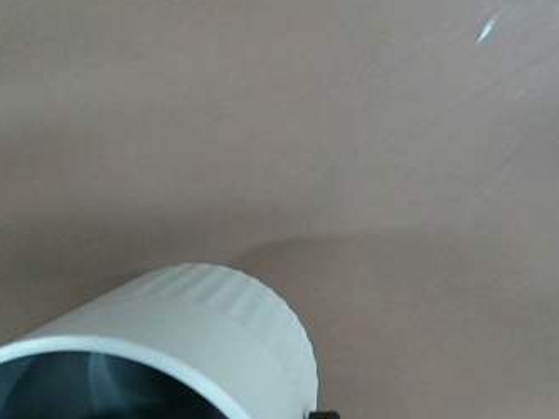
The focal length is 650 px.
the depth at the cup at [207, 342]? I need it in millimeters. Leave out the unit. 143
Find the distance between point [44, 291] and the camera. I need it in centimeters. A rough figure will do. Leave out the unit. 27
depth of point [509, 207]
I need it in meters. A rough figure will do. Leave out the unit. 0.24
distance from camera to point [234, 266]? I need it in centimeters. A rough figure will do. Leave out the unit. 26
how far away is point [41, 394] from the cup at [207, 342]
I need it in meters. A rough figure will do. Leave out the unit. 0.07
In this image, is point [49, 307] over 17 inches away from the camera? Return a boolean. False
